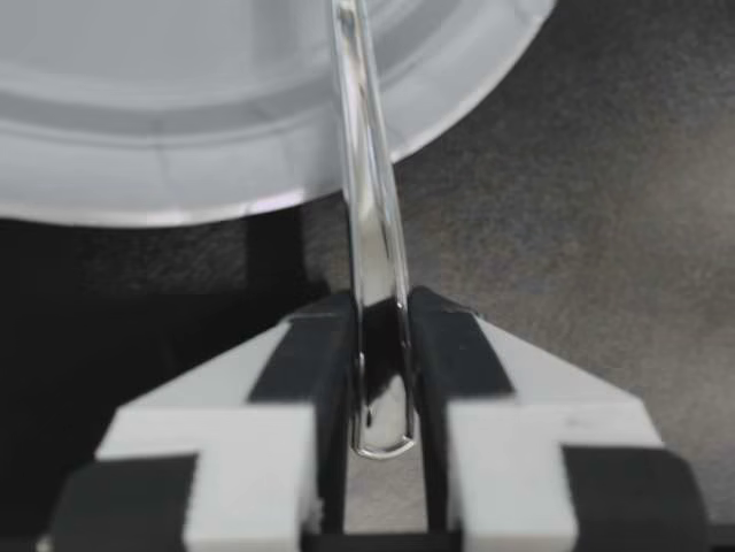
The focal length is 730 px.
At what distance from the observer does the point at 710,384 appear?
242 mm

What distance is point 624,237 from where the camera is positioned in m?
0.23

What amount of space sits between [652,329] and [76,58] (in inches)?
7.11

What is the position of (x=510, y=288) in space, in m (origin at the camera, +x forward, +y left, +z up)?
(0.211, -0.034, -0.004)

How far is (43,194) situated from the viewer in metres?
0.15

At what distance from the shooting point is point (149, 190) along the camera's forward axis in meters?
0.16

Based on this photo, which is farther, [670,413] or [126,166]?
[670,413]

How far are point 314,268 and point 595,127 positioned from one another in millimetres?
101

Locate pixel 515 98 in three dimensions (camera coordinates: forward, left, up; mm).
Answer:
(214, -36, 51)

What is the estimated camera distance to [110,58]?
0.17m

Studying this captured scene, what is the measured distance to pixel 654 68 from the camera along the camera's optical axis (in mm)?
237

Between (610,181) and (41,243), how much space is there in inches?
6.33

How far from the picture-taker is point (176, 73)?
173 mm

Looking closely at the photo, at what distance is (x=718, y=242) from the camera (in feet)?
0.81

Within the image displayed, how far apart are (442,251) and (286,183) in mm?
50

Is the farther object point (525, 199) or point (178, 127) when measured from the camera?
point (525, 199)

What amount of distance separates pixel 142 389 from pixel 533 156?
125 mm

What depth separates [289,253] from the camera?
18.4cm

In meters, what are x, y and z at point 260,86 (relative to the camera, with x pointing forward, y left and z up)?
(0.181, 0.032, 0.046)

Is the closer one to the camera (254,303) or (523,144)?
(254,303)
